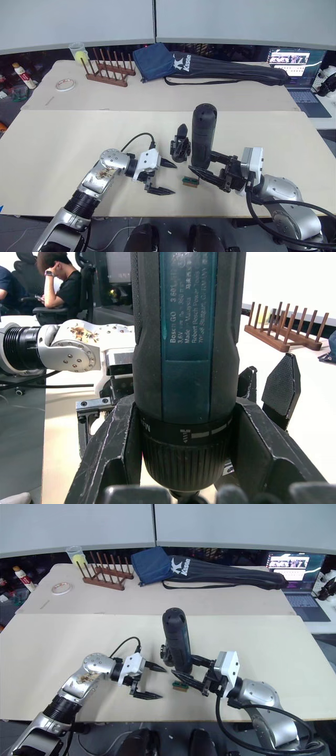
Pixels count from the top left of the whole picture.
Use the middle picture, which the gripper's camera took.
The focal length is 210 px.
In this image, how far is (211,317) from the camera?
0.060m

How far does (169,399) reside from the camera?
0.065 metres

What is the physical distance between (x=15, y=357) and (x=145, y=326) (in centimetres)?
26.2

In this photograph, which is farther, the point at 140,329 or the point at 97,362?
the point at 97,362

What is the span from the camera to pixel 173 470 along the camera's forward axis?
75mm

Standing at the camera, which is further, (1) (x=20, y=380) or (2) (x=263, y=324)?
(2) (x=263, y=324)

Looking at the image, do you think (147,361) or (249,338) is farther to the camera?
(249,338)

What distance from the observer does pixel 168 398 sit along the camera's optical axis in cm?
6.5

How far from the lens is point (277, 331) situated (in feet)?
1.898

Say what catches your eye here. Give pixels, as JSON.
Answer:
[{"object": "person", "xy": [62, 286]}]

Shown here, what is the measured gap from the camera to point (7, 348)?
247mm

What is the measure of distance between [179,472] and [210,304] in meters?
0.059

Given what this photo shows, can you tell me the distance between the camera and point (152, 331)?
0.205 feet

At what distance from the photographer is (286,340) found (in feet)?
1.792

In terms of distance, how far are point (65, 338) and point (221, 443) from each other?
0.226 meters

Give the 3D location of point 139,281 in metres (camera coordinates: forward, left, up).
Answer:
(0.063, 0.009, 0.030)

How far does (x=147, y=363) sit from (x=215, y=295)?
0.029 m

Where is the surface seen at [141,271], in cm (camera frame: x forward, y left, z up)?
(6.1, 0.8, 3.2)
